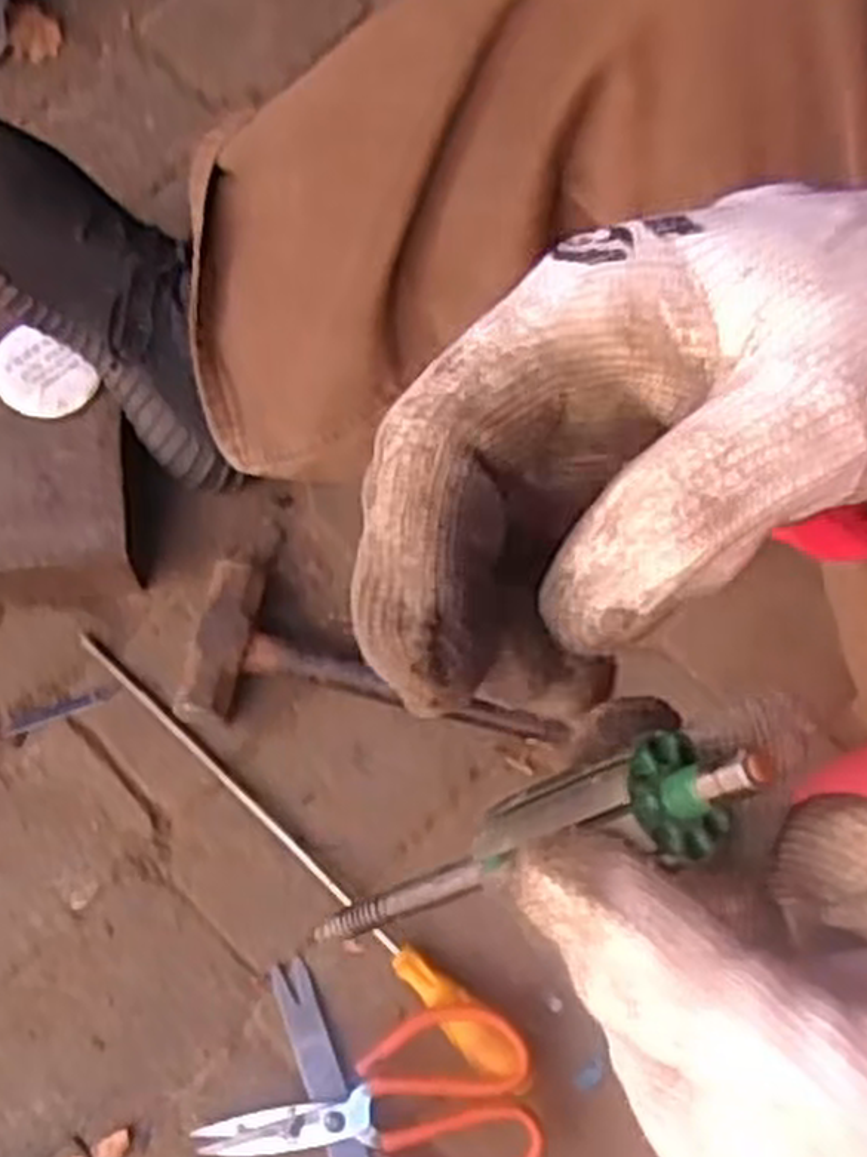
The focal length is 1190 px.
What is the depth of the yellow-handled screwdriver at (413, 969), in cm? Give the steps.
Edges: (80, 636), (529, 1086)
Physical size across the line of sight: about 39.0 cm
Size in pixels = sqrt((529 - 80)^2 + (1086 - 636)^2) = 636 px
Depth = focal length * physical size / size in pixels = 1190 * 39.0 / 636 = 73.0 cm
